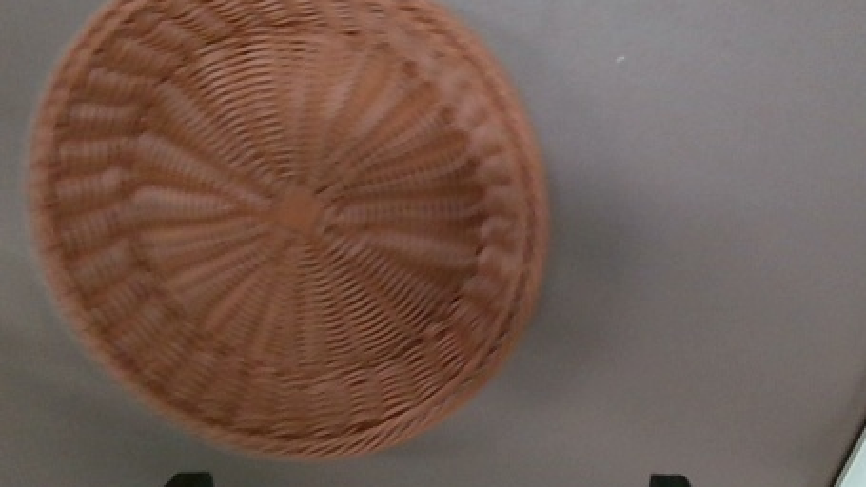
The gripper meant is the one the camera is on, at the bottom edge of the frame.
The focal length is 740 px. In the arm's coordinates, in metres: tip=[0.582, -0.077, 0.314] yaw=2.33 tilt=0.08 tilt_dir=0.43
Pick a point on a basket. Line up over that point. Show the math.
Basket: pixel (288, 202)
Where the gripper would land: (480, 223)
Offset right in the picture ≈ -0.118 m
Offset up in the picture ≈ 0.011 m
Picture right, in the arm's axes = (cos(yaw), sin(yaw)) = (cos(2.33), sin(2.33)) = (-0.688, 0.725)
Picture up, in the arm's axes = (-sin(yaw), cos(yaw)) = (-0.725, -0.688)
Move = offset right × picture right + offset up × picture up = -0.118 × (-0.688, 0.725) + 0.011 × (-0.725, -0.688) = (0.073, -0.093) m
Target = tip + move = (0.582, -0.077) + (0.073, -0.093) = (0.655, -0.170) m
Length of the move = √(0.073² + (-0.093)²) = 0.118 m
Lined up before the move (within 0.02 m)? 0.118 ≥ 0.02, so no
